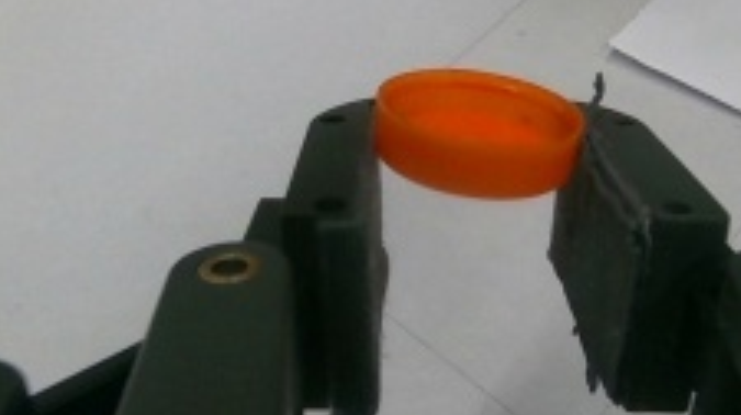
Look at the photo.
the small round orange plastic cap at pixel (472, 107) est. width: 3 cm.
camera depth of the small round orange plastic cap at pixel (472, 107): 11 cm.
